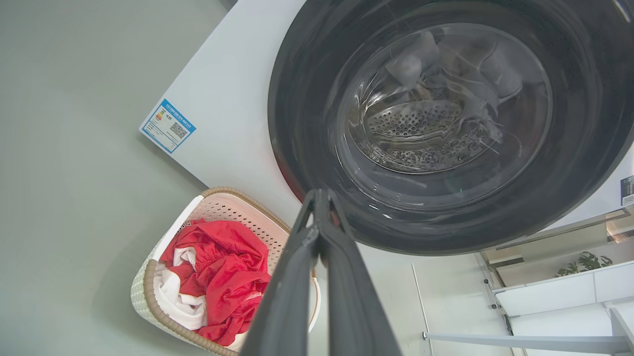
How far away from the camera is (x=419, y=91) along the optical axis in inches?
13.64

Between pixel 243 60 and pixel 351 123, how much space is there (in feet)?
0.61

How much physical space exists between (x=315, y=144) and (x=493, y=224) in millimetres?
341

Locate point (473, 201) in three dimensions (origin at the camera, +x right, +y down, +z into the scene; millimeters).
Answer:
(273, 22, 419)

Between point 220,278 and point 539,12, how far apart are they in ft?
1.71

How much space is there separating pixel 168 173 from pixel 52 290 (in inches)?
10.87

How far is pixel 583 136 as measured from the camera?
28.5 cm

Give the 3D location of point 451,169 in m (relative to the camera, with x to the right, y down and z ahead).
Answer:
(0.232, -0.035, 0.416)

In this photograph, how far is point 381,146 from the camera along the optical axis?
1.376ft

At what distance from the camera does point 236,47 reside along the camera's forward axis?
0.33 m

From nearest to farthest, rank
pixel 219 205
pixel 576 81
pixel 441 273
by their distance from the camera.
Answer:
1. pixel 576 81
2. pixel 219 205
3. pixel 441 273

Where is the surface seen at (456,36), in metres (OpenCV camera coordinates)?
(0.160, -0.177, 0.270)

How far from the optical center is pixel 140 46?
571 mm

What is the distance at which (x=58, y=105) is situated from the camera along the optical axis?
40.0 centimetres

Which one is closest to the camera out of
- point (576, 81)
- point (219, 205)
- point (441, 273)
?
point (576, 81)

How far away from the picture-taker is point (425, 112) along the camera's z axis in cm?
36.7

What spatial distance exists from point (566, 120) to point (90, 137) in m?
0.74

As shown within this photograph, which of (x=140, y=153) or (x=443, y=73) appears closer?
(x=443, y=73)

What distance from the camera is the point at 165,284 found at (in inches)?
14.14

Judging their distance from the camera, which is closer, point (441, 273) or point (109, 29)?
point (109, 29)

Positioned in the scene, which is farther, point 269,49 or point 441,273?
point 441,273

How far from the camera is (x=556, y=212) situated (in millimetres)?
360

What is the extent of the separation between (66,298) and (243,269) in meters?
0.26
